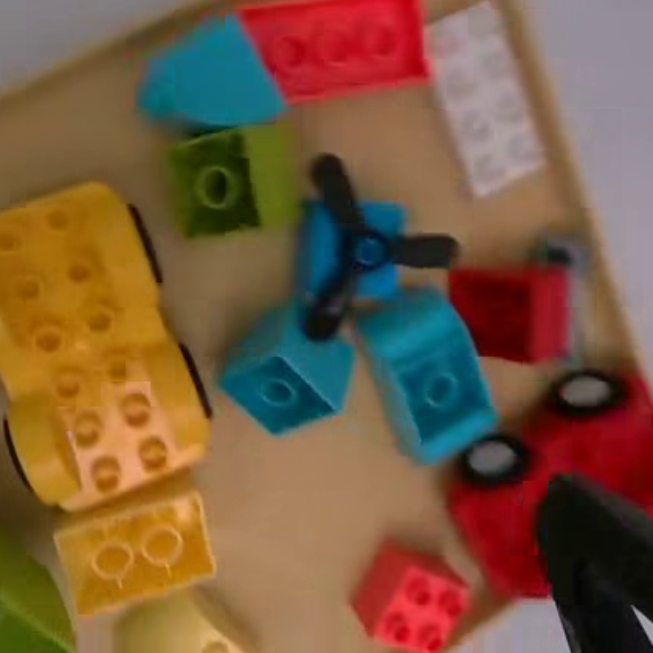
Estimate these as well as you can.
Left/right direction to push the yellow brick at (135,559) to the black propeller: right.
Horizontal move in the image needed to bring the yellow brick at (135,559) to the white studded brick at (487,96): right.
The vertical direction in the image that takes the gripper away from the yellow brick at (135,559) is up.
The vertical direction in the picture that takes the yellow brick at (135,559) to the black propeller is up.
Vertical direction in the photo, the black propeller to the white studded brick at (487,96): up.
